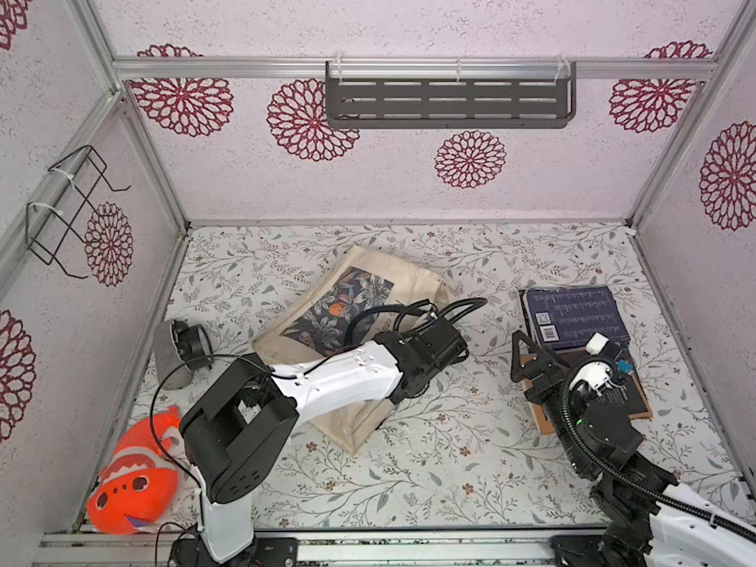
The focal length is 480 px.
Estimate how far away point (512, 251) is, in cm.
118.0
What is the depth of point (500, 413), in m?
0.92
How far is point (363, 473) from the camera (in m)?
0.85
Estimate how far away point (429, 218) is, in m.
1.28
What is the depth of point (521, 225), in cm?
123.8
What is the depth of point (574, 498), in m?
0.82
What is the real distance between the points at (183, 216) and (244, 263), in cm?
24.1
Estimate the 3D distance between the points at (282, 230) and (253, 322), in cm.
28.0
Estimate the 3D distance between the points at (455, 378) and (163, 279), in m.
0.75
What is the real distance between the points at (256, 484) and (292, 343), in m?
0.40
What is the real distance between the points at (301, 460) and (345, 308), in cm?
29.6
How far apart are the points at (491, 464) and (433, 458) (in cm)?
10.4
